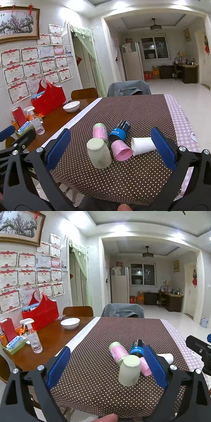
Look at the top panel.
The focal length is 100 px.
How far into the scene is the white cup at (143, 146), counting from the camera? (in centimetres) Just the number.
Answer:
31.0
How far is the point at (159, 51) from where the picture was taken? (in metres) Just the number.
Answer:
3.870
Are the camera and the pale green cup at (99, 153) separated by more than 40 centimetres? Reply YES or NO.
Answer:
NO
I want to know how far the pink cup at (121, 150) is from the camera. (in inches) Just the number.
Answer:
12.4
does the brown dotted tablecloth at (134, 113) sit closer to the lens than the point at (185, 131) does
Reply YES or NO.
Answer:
NO
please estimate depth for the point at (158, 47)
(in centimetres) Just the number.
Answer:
378.1
